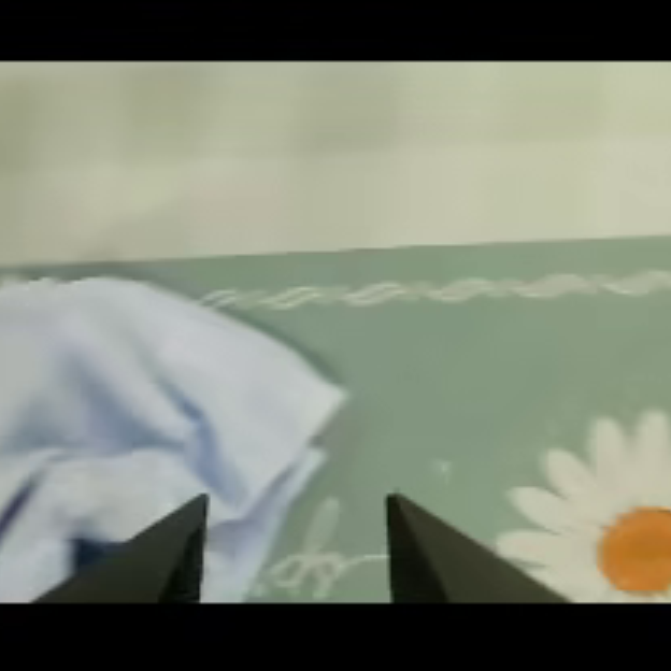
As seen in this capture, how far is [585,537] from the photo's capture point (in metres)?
0.32

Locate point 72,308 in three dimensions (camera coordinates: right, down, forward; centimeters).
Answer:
(-12.4, -1.3, 34.3)

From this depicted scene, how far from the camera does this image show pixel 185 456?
1.104 feet

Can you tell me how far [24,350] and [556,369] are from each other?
0.799ft

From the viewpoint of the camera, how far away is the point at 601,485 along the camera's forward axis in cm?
32.3

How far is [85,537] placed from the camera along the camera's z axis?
13.09 inches

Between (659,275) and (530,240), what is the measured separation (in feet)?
0.18

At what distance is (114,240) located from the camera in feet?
1.12

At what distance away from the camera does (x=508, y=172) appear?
12.64 inches

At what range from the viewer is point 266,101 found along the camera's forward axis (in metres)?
0.33

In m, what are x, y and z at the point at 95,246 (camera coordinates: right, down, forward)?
(-0.112, -0.042, 0.342)

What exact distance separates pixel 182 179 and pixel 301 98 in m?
0.06

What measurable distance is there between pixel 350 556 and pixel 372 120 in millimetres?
194

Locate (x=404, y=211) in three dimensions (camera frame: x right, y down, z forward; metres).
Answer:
(0.030, -0.054, 0.327)

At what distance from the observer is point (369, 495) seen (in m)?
0.33

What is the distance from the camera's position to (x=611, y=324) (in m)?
0.32

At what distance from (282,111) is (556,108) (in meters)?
0.12
